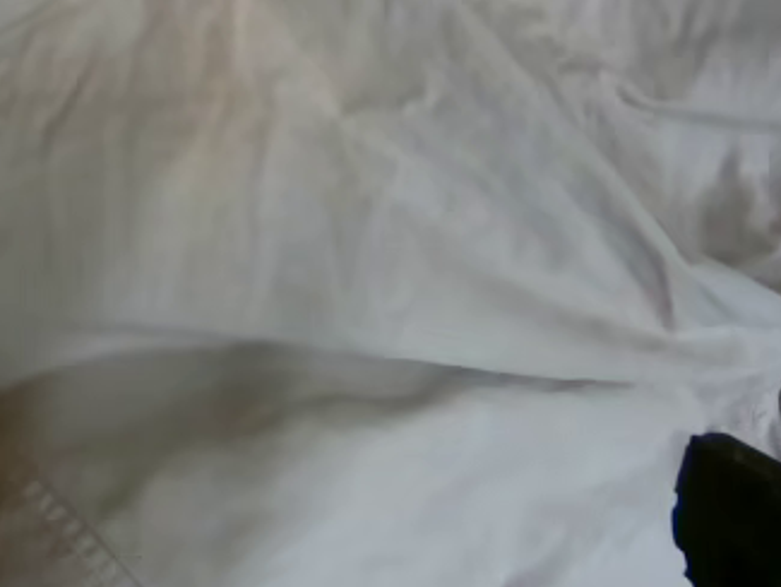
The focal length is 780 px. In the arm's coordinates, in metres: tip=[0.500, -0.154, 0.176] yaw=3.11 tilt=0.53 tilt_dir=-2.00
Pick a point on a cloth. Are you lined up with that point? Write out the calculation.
Cloth: at (311, 239)
Going straight down, the gripper lands at: (190, 295)
Error right in the image ≈ 0.042 m
Error up in the image ≈ 0.019 m
Image right, in the arm's axes = (cos(yaw), sin(yaw)) = (cos(3.11), sin(3.11)) = (-1.000, 0.032)
Image up, in the arm's axes = (-sin(yaw), cos(yaw)) = (-0.032, -1.000)
Move = error right * image right + error up * image up = 0.042 * (-1.000, 0.032) + 0.019 * (-0.032, -1.000) = (-0.043, -0.018) m
Goal = tip + move = (0.500, -0.154) + (-0.043, -0.018) = (0.457, -0.172) m
Length of the move = sqrt((-0.043)^2 + (-0.018)^2) = 0.047 m
Lined up (within 0.02 m)? 0.047 >= 0.02, so no
